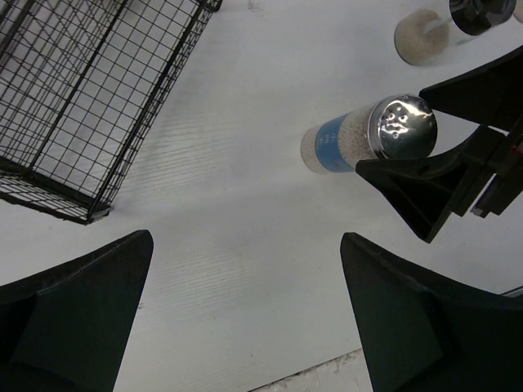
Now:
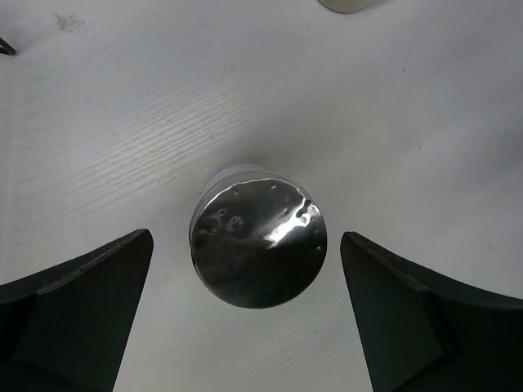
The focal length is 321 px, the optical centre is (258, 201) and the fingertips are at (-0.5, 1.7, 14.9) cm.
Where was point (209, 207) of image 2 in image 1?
[387, 108]
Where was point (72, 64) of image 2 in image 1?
[247, 30]
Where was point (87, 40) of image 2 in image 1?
[261, 20]
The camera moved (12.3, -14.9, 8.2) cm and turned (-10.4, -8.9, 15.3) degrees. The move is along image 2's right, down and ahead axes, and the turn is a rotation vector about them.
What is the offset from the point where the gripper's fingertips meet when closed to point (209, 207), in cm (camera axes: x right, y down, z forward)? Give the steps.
In image 1: (387, 108)
Lens distortion: small
Corrected for the turn = (387, 108) rotated by (10.4, 8.9, -15.3) degrees = (420, -14)
Disparity in y = -14 − 207 = -221 px
Pixels from centre = -14 − 201 = -215 px
Depth = (focal length × move down − pixels from centre × move ahead) / disparity = (321 × (-14.9) − (-215) × 8.2) / (-221) = (-4782.9 − (-1763)) / (-221) = -3019.9 / (-221) = 13.7 cm
Right of the camera = (x − centre x) × depth / focal length = (209 − 258) × 13.7 / 321 = -2.1 cm
Down from the camera = (y − centre y) × depth / focal length = (207 − 201) × 13.7 / 321 = 0.3 cm
Offset = (right, down, depth) − fingertips = (-2.1, 0.3, 13.7) − (-0.5, 1.7, 14.9) = (-1.6, -1.4, -1.2) cm
Between the fingers? no
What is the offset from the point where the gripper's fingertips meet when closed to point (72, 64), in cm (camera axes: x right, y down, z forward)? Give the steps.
In image 1: (247, 30)
Lens distortion: small
Corrected for the turn = (247, 30) rotated by (10.4, 8.9, -15.3) degrees = (240, -48)
Disparity in x = 240 − 72 = 168 px
Pixels from centre = 240 − 258 = -18 px
Depth = (focal length × move right − pixels from centre × move ahead) / disparity = (321 × 12.3 − (-18) × 8.2) / 168 = (3948.3 − (-147.6)) / 168 = 4095.9 / 168 = 24.4 cm
Right of the camera ≈ -14.4 cm
Down from the camera ≈ -10.6 cm
Offset = (right, down, depth) − fingertips = (-14.4, -10.6, 24.4) − (-0.5, 1.7, 14.9) = (-13.9, -12.3, 9.5) cm
Between the fingers? no
